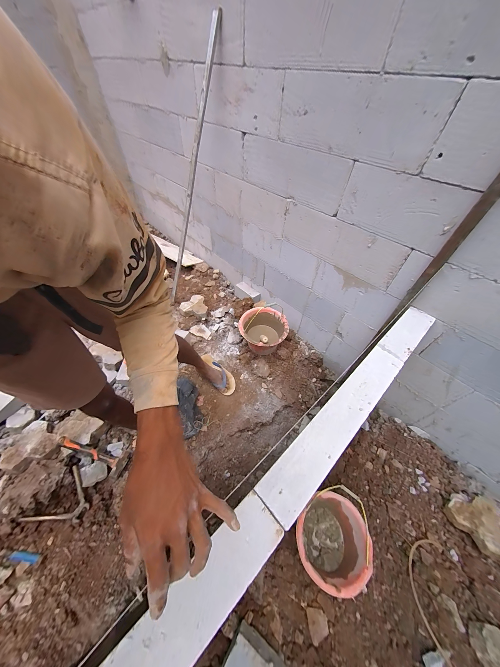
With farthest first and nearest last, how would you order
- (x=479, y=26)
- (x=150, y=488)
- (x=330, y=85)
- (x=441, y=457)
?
(x=441, y=457), (x=330, y=85), (x=479, y=26), (x=150, y=488)

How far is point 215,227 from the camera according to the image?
159.8cm

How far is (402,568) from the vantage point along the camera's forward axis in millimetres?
878

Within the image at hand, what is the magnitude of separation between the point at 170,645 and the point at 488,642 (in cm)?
109.4

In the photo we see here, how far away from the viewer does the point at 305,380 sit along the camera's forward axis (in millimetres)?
1384

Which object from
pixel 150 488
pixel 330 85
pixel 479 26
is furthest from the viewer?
pixel 330 85

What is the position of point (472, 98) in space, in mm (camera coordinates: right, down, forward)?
(568, -601, 549)

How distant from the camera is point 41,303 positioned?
45.3 centimetres

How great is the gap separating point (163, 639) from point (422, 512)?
1.166 meters

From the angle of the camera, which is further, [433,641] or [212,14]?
[212,14]

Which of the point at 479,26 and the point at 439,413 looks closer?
the point at 479,26

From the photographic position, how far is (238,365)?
1.283 m

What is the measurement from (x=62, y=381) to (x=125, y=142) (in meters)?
2.049

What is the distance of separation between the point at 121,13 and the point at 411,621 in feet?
10.494

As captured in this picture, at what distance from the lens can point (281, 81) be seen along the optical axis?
814 millimetres

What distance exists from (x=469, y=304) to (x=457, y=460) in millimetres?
879

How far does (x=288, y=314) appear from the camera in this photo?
148.0cm

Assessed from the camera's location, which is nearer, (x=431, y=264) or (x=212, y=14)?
(x=431, y=264)

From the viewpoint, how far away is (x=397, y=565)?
0.885 m

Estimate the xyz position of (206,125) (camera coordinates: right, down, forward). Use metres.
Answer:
(-0.230, -1.104, 1.142)

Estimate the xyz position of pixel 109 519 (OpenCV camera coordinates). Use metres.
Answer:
(-0.546, 0.722, 0.834)

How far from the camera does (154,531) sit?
0.217m

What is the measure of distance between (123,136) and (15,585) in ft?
8.313
